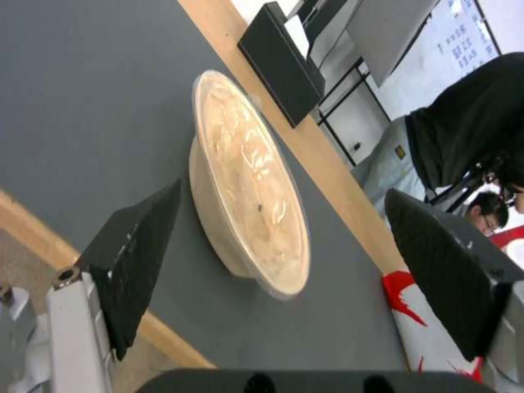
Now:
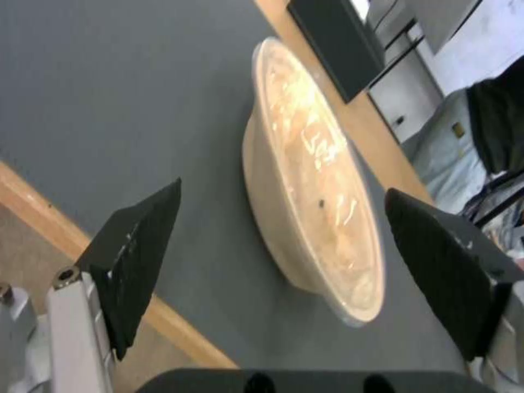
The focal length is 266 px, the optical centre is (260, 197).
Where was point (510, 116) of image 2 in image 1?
[439, 139]
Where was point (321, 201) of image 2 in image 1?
[259, 205]
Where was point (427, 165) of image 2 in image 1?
[376, 184]
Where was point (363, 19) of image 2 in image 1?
[304, 55]
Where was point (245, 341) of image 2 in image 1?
[188, 321]
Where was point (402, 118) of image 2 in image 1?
[358, 144]
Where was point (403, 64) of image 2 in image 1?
[355, 95]
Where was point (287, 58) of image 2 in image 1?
[226, 86]
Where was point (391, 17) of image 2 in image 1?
[343, 54]
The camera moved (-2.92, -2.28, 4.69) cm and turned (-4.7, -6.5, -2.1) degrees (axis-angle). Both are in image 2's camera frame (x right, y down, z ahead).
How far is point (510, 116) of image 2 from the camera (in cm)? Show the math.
In image 1: (439, 139)
Lens distortion: small, but non-square pixels can throw off triangulation
Depth by eye: about 105.7 cm
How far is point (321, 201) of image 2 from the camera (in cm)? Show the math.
In image 1: (259, 205)
Lens distortion: small
Corrected for the turn = (259, 205) rotated by (4.7, 6.5, 2.1) degrees = (289, 184)
Disparity in x = 289 - 321 = -32 px
Pixels from centre = 289 - 260 = 29 px
Depth = (focal length * move right - pixels from centre * move ahead) / disparity = (266 * (-2.92) - 29 * 4.69) / (-32) = (-776.72 - 136.01) / (-32) = -912.73 / (-32) = 28.5 cm
